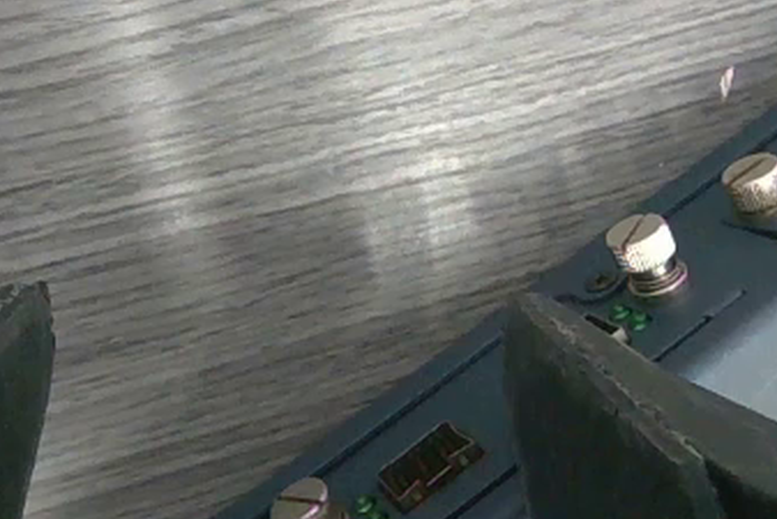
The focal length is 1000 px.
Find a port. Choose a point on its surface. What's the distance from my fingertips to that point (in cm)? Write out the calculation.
Where the fingertips would meet: pixel (273, 305), depth ≈ 14.9 cm
Port: pixel (443, 455), depth ≈ 15.4 cm
Ahead = object depth − fingertip depth = 15.4 − 14.9 = 0.5 cm
Right of the fingertips ≈ 2.6 cm
Down from the fingertips ≈ 2.4 cm
Total distance = √(ahead² + right² + down²) = √(0.5² + 2.6² + 2.4²) = 3.6 cm
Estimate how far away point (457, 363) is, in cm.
17.4
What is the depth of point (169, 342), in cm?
16.5
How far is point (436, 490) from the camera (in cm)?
14.9
